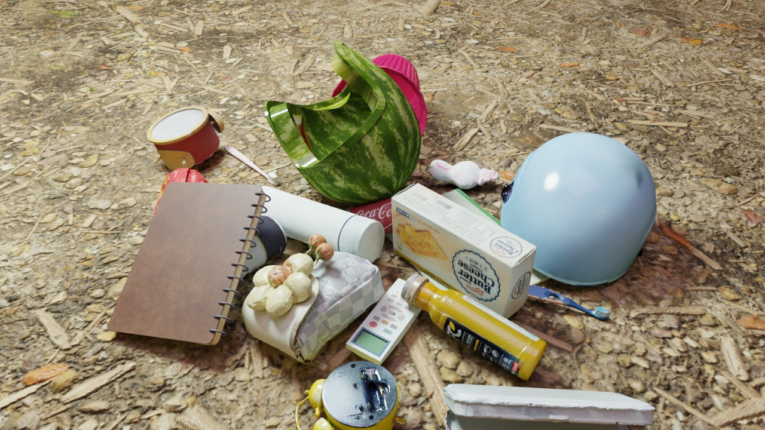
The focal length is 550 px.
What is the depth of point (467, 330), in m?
0.660
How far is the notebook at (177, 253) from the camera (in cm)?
73.5
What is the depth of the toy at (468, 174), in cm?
99.4
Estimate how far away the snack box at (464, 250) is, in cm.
75.9
